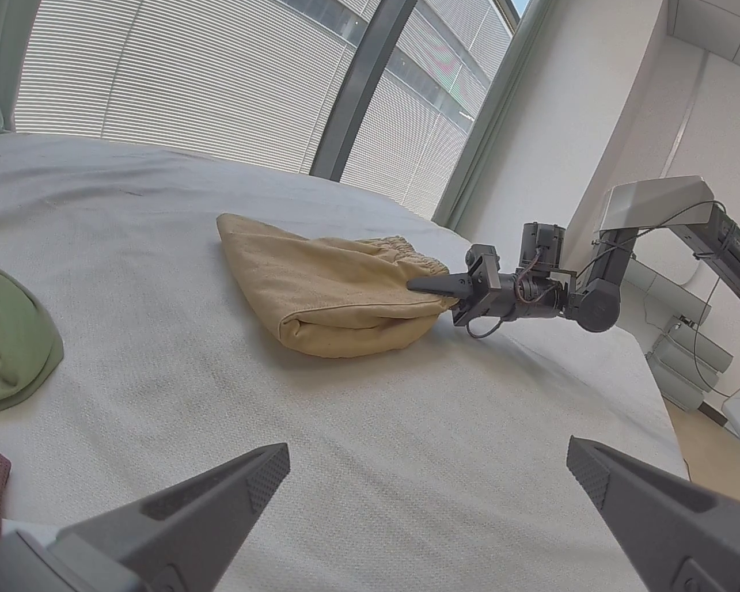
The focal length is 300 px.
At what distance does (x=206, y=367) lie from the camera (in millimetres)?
195

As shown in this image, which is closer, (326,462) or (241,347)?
(326,462)

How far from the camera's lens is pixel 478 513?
0.510 ft

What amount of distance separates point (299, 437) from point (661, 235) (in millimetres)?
2777

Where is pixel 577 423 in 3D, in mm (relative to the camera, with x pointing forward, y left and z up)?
(270, -231, -148)

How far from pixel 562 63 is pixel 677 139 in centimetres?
123.9

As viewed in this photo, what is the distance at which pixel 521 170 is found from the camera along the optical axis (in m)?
1.787

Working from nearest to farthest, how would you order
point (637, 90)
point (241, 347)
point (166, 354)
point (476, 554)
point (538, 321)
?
1. point (476, 554)
2. point (166, 354)
3. point (241, 347)
4. point (538, 321)
5. point (637, 90)

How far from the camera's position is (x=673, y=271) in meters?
1.625

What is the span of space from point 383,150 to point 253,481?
5.684 ft

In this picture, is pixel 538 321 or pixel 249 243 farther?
pixel 538 321

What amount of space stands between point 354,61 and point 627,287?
100.00 inches

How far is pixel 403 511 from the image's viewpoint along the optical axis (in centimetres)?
14.9

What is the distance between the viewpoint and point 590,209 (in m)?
1.828

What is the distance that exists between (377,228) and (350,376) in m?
0.571

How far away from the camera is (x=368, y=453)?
18.1 cm

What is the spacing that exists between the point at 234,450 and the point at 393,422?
0.112 m

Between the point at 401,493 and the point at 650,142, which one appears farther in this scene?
the point at 650,142

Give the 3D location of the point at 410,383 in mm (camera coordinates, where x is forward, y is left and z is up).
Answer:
(259, -35, -78)

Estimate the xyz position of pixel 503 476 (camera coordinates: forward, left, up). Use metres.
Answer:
(0.188, -0.096, -0.137)

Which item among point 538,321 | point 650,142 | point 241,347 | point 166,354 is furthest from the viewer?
point 650,142

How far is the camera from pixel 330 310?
0.228 metres

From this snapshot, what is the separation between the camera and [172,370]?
0.182 m
